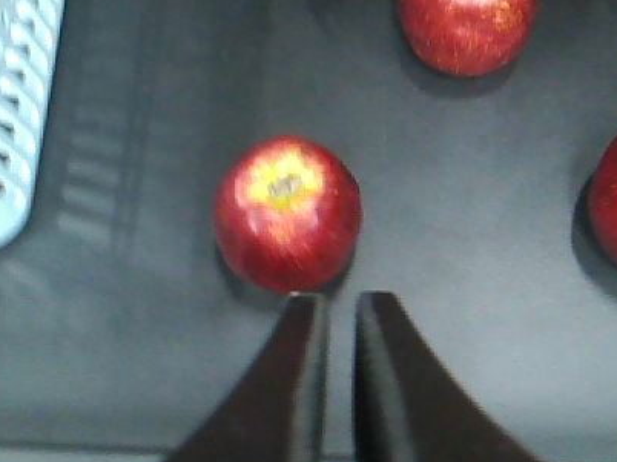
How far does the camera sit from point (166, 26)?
0.47 meters

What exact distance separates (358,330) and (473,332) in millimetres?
297

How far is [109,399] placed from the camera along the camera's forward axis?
0.41 meters

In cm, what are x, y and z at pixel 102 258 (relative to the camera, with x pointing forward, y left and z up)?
(42.8, 11.3, -1.5)

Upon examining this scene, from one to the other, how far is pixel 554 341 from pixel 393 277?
0.286 ft

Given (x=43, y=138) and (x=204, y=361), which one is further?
(x=43, y=138)

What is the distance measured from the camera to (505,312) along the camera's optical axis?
0.40 metres

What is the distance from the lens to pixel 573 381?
0.38 meters

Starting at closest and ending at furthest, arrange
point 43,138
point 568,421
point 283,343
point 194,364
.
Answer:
point 283,343 < point 568,421 < point 194,364 < point 43,138

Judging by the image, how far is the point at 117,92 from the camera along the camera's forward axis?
456 millimetres

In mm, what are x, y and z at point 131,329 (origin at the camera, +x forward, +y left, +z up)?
(416, 94, -52)

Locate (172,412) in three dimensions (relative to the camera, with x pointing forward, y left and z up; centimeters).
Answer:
(40.2, 6.9, -9.2)

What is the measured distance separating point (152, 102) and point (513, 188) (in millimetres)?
215

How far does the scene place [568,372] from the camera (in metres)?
0.38

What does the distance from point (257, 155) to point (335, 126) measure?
9.5 cm

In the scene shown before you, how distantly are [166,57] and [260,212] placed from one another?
6.42 inches

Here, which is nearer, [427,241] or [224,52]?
[427,241]

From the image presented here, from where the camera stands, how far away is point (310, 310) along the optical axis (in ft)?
0.36

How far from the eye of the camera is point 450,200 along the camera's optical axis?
0.42 m

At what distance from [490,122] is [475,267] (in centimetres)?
8.5

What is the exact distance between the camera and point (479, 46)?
386 millimetres

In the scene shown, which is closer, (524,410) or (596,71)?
(524,410)

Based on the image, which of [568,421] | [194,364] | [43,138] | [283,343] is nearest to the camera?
[283,343]
